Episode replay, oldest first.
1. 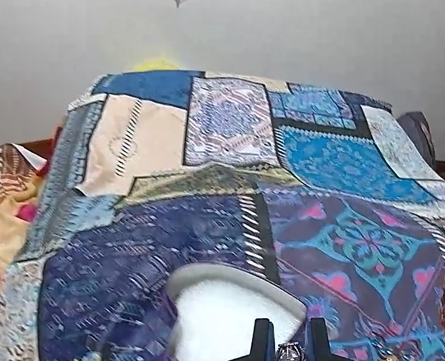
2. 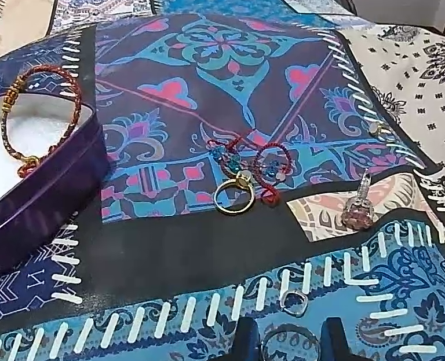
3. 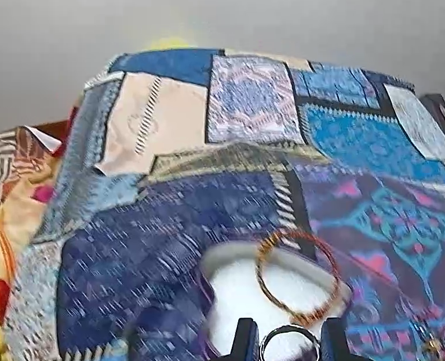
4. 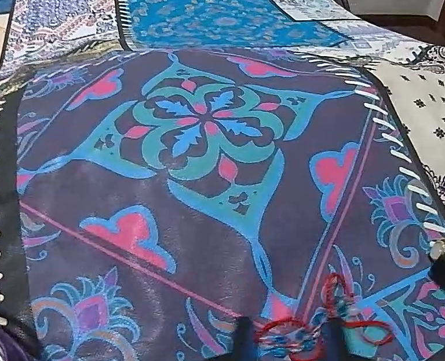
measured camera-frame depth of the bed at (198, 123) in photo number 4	15.8cm
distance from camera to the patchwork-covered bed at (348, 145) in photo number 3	58.7cm
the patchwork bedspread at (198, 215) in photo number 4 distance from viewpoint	13.5cm
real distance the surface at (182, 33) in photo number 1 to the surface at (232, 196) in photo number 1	117.8cm
